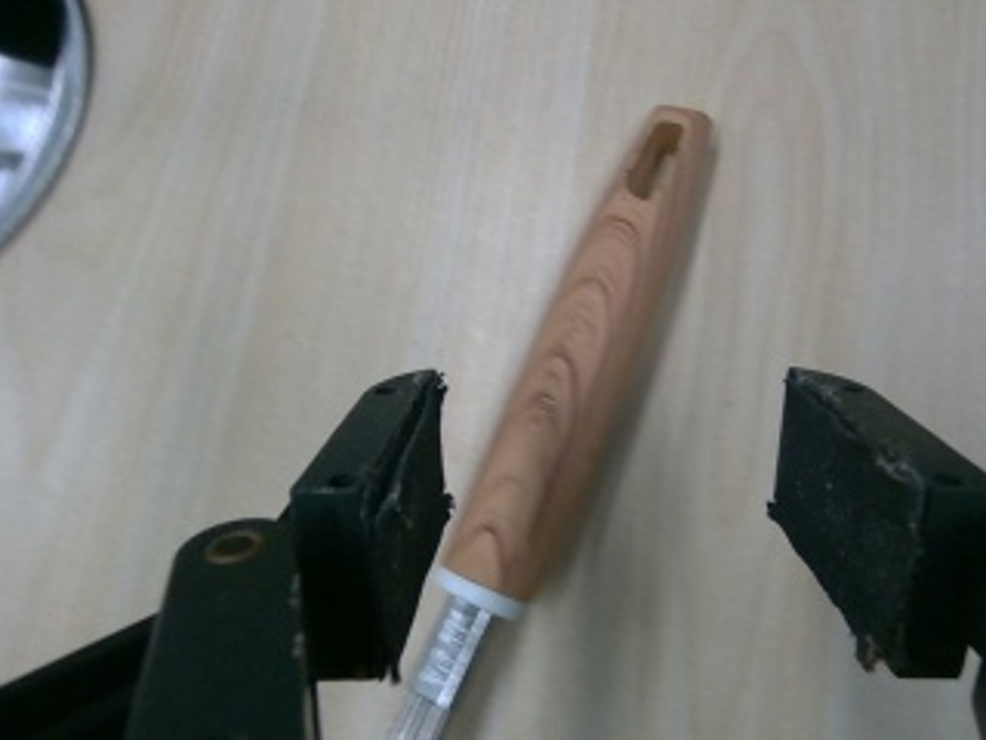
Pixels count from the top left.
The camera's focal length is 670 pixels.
Give your best guess for how wide the wooden handle is. Measure in centimeters.
roughly 2.3 cm
In this picture, how far from the camera is the wooden handle (centimeters)?
roughly 14.7 cm
Measure longest side of the wooden handle. Measure in centimeters.
roughly 12.4 cm
